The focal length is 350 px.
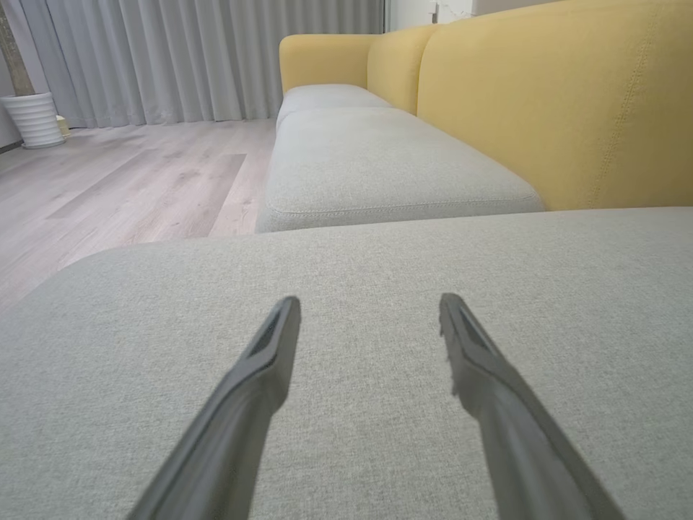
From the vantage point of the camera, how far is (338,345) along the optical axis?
26.3 centimetres

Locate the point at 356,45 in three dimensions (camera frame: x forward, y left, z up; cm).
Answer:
(252.8, -7.0, 151.2)

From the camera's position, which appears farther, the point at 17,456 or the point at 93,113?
the point at 93,113

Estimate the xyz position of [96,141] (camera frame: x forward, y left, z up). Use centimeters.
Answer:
(284.3, 195.0, 92.2)

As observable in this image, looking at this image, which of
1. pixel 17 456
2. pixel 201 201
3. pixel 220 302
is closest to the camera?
pixel 17 456

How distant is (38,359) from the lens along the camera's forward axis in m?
0.279

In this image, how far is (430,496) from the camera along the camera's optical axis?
174mm

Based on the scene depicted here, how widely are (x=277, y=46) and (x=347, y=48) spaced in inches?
43.26

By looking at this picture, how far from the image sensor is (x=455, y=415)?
209 mm

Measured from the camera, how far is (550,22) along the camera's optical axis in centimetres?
72.1

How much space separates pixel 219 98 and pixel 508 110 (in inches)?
128.38

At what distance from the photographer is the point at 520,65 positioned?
798mm

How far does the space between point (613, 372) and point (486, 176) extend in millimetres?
544

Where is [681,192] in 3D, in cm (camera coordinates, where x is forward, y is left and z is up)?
(61.1, -62.8, 12.8)

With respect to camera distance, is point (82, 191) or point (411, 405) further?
point (82, 191)

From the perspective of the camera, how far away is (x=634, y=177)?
593mm

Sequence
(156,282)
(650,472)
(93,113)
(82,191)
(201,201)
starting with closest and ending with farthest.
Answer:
(650,472) → (156,282) → (201,201) → (82,191) → (93,113)

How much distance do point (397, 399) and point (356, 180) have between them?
1.695 feet

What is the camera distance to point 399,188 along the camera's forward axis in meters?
0.652

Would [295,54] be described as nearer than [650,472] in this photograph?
No

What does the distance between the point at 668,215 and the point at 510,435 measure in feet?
1.994

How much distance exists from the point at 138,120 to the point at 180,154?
1512 mm

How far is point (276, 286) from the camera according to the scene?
336mm
